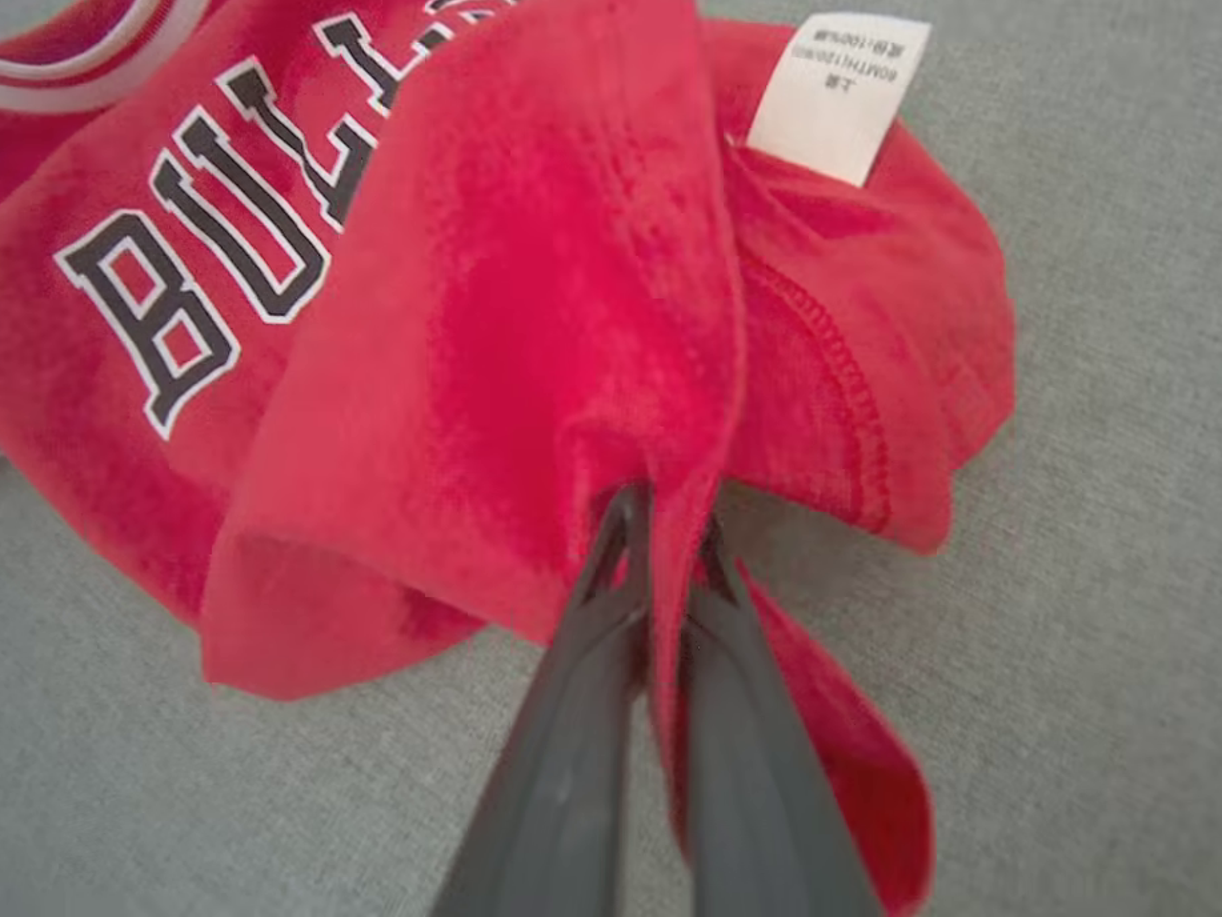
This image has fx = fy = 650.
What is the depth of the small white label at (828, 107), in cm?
12.3
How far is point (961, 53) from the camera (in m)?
0.180
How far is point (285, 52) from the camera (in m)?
0.177
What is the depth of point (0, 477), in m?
0.199
